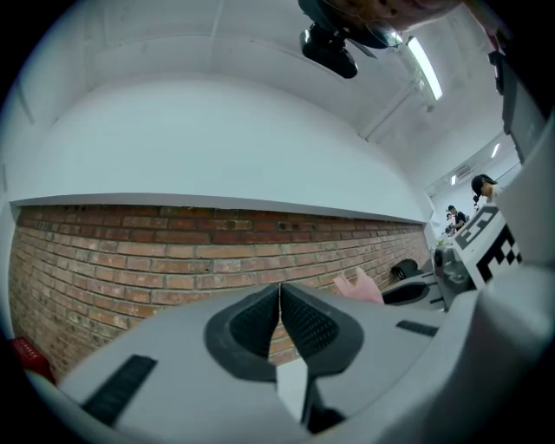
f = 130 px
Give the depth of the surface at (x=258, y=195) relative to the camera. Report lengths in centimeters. Somewhere near 48.5 centimetres.
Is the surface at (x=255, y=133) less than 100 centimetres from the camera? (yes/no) yes
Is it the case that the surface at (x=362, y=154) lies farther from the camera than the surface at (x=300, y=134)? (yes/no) yes
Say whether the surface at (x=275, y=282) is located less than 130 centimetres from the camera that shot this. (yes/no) yes
